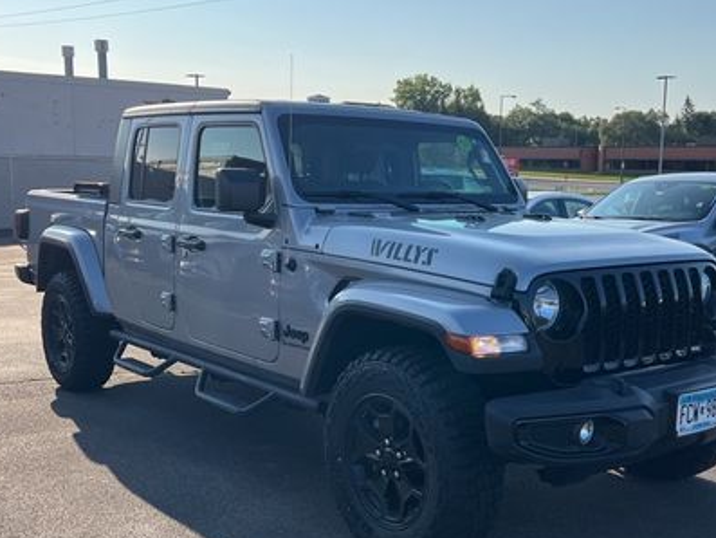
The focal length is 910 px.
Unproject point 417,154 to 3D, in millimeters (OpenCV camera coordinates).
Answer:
(339, -648, 5172)

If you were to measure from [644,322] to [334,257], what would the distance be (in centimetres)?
142

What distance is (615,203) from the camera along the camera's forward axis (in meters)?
10.6

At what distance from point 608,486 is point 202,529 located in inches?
85.3

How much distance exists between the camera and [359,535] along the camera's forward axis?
3922mm

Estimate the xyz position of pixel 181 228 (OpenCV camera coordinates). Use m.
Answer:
(-1.02, -0.23, 5.33)

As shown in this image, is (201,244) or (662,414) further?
(201,244)

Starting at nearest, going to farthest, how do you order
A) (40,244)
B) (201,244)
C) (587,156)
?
1. (201,244)
2. (40,244)
3. (587,156)

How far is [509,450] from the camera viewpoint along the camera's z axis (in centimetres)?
335

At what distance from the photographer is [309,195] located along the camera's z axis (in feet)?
15.2

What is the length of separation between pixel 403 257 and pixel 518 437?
0.99 meters

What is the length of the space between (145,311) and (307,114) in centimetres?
175

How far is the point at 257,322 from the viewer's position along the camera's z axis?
473 centimetres

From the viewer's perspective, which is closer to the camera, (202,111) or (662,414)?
(662,414)

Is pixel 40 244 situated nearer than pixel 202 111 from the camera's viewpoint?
No

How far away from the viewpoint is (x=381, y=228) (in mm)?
4178

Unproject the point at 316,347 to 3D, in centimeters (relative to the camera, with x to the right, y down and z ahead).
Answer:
(-19, 36, 414)

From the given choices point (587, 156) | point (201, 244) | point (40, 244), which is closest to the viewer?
point (201, 244)

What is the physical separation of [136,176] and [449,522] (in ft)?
11.1

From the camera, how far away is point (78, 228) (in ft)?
21.7

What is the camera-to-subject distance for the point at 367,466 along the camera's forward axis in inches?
156

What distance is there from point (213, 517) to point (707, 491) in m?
2.57

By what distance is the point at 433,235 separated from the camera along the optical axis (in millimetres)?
3951
